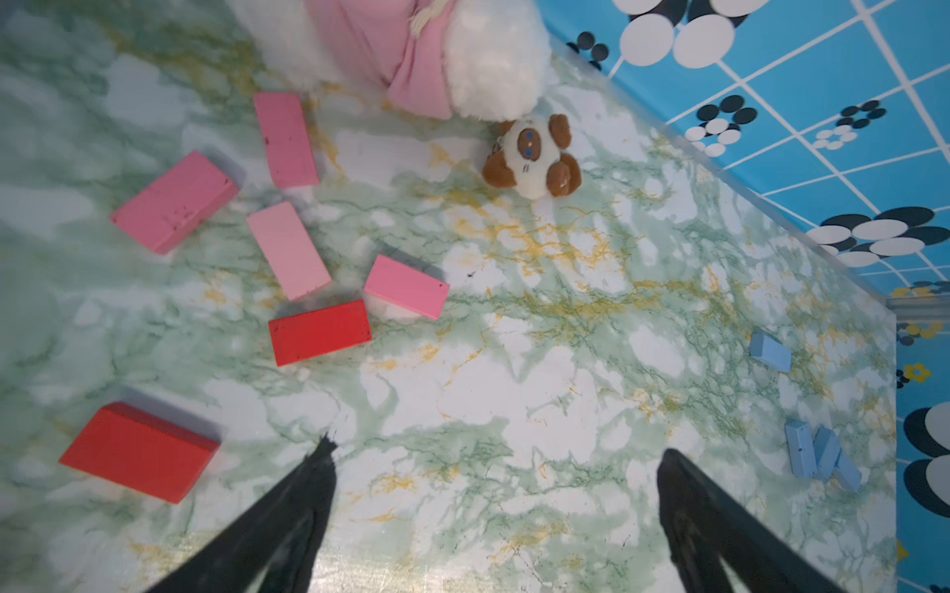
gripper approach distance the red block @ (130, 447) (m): 0.06
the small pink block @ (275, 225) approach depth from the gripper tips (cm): 16
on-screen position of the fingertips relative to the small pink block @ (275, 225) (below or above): below
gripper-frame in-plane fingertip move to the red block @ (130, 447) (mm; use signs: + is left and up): [204, -76]
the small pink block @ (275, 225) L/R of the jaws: left
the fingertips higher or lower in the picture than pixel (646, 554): higher
